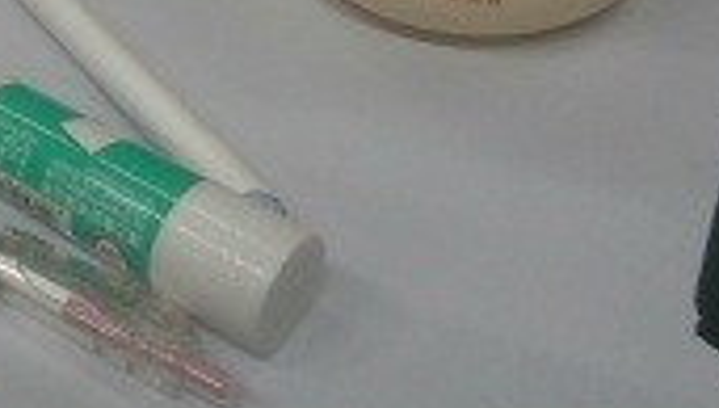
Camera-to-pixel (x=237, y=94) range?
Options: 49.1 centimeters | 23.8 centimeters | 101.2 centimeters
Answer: 23.8 centimeters
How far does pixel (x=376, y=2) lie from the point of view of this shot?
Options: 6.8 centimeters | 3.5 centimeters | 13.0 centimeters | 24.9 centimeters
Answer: 24.9 centimeters
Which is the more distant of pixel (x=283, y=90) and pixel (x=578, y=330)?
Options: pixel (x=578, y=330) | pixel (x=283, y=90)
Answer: pixel (x=283, y=90)
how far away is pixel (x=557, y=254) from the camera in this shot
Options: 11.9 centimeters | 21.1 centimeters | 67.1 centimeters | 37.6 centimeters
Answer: 21.1 centimeters
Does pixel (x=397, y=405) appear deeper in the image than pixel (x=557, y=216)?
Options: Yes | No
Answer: No
